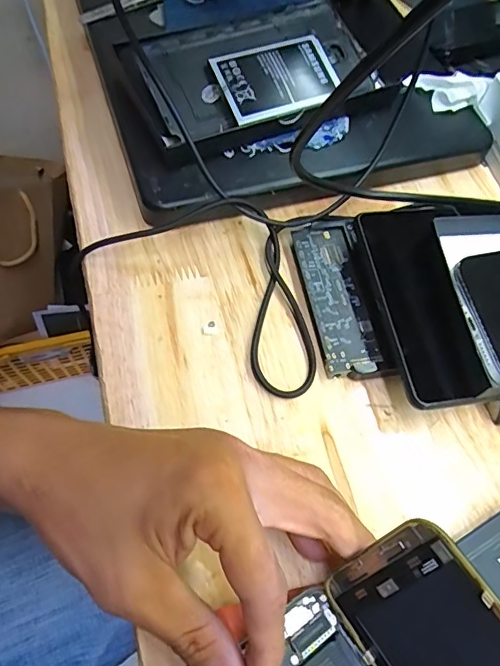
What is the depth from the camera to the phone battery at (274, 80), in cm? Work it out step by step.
Edge pixels: (223, 93), (332, 66)
Physical size parallel to the image plane ~ 7.4 cm
Size in the image = sqrt((332 - 223)**2 + (93 - 66)**2) = 112 px
Focal length ~ 500 px
Distance from the camera = focal length * physical size / size in the image = 500 * 7.4 / 112 = 33.0 cm
